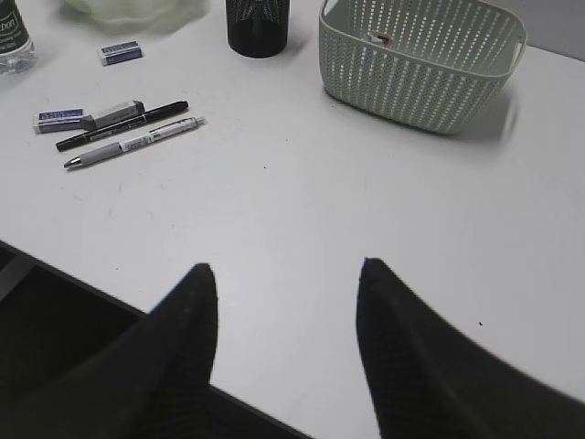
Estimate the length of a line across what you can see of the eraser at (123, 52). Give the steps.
Actual span ≈ 4.7 cm
Opposite edges: (100, 58), (140, 48)
Apparent span = √((140 − 100)² + (58 − 48)²) = 41 px
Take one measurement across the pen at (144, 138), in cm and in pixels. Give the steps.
Actual span ≈ 14.5 cm
Opposite edges: (64, 167), (204, 118)
Apparent span = √((204 − 64)² + (167 − 118)²) = 148 px
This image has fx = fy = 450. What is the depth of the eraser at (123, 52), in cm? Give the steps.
Depth = focal length × actual span / apparent span = 450 × 4.7 / 41 = 51.6 cm
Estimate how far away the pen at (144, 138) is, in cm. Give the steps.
Depth = focal length × actual span / apparent span = 450 × 14.5 / 148 = 44.1 cm
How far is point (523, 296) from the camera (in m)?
0.375
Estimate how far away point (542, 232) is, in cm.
41.8
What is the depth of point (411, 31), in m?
0.562
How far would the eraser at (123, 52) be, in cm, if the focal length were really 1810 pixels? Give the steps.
Depth = focal length × actual span / apparent span = 1810 × 4.7 / 41 = 207.5 cm
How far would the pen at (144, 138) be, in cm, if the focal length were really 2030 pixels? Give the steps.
Depth = focal length × actual span / apparent span = 2030 × 14.5 / 148 = 198.9 cm
